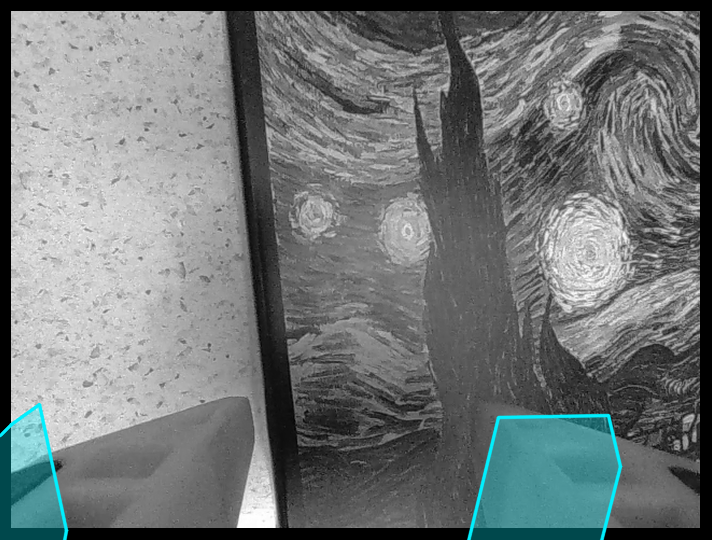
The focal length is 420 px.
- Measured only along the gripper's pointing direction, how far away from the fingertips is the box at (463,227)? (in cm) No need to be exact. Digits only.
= 3
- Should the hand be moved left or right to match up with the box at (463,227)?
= right
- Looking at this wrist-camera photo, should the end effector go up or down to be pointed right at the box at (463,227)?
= up
